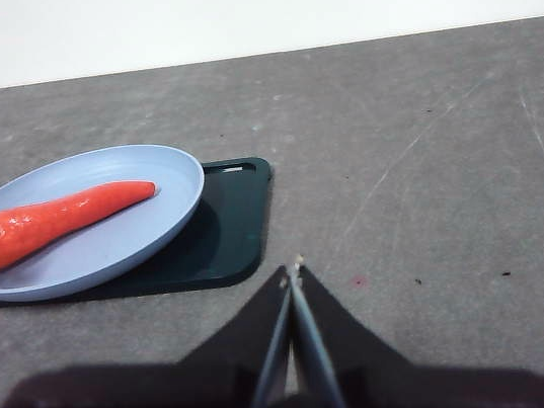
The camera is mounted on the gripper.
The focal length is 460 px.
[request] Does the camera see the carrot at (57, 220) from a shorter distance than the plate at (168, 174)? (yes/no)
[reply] Yes.
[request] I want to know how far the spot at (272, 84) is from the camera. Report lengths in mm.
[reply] 611 mm.
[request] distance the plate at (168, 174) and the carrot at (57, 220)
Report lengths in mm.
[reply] 100 mm.
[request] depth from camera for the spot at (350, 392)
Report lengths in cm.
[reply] 6.6 cm.
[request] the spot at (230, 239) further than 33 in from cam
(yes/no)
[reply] No.
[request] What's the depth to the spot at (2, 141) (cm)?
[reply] 59.5 cm.
